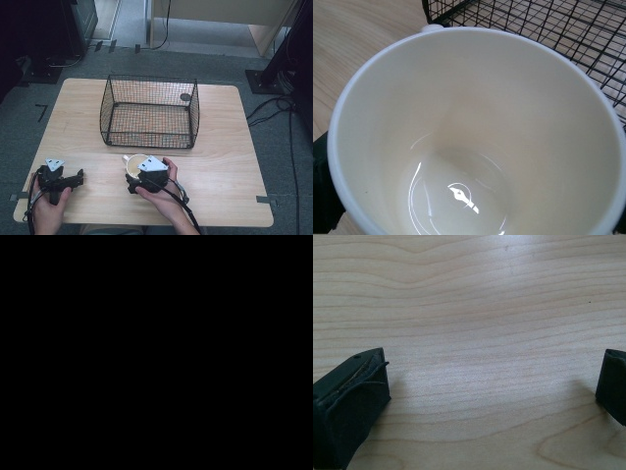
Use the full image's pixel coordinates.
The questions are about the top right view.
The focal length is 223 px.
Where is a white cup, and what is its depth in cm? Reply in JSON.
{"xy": [478, 138], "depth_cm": 12.2}
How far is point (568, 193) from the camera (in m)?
0.076
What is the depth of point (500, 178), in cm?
11.9
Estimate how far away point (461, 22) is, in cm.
24.1
